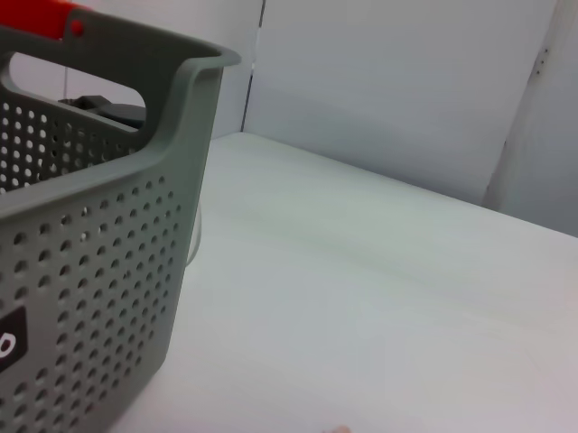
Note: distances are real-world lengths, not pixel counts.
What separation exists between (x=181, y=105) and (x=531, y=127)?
0.657m

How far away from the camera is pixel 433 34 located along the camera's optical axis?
75.3 cm

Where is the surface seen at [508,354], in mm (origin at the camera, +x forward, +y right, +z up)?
(431, 175, -105)

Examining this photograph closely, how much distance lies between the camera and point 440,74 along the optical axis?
76.6 centimetres

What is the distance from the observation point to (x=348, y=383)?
35.9 centimetres

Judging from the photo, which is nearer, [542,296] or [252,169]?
[542,296]

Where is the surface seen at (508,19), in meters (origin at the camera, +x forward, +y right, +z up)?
(0.721, 0.293, 0.261)

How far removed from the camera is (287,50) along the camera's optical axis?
81.8 cm

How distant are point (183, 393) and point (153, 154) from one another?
162 mm

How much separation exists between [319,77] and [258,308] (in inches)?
19.32

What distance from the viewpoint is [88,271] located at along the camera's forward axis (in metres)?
0.212

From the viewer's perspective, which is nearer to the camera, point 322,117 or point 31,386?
point 31,386

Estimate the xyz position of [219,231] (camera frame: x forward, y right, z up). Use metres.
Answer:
(0.528, -0.060, -0.011)

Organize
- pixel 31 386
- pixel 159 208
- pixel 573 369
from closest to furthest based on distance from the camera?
pixel 31 386 < pixel 159 208 < pixel 573 369

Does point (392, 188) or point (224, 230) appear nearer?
point (224, 230)

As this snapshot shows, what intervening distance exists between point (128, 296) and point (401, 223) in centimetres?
44.8

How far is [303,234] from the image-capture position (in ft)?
1.841

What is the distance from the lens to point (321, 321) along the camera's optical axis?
1.378 ft

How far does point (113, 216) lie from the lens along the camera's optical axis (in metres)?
0.213

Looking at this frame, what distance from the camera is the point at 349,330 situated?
0.416 m

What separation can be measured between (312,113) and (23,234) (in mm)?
697

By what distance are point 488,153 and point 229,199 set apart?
15.56 inches

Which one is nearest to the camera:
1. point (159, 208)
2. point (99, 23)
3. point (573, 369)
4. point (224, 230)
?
point (159, 208)
